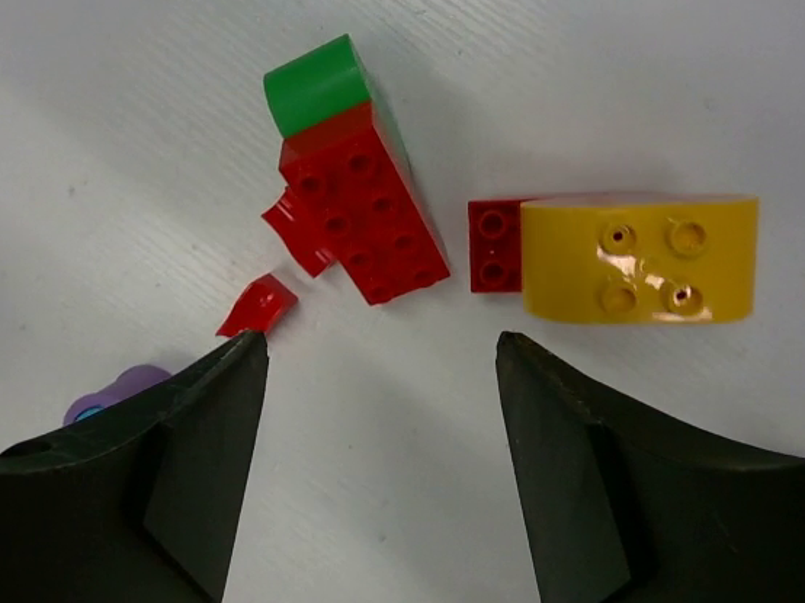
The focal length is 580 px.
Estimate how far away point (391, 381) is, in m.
0.225
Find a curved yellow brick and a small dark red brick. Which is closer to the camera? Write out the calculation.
Curved yellow brick: pixel (641, 260), depth ≈ 14.5 cm
Small dark red brick: pixel (496, 244), depth ≈ 18.8 cm
Compare the depths: 14.5 < 18.8
Closer to the camera: curved yellow brick
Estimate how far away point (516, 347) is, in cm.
12.9
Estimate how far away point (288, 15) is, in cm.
20.6
